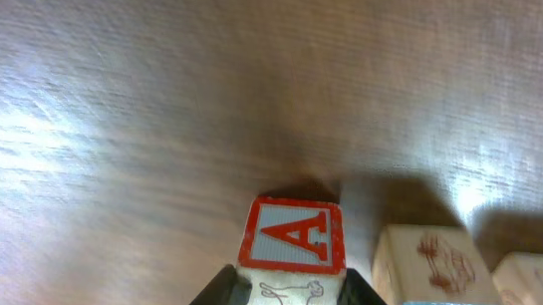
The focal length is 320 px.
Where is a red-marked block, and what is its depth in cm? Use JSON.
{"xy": [292, 264], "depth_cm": 8.8}
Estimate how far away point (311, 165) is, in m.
0.101
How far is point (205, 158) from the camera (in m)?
0.102
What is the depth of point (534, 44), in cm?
7.7
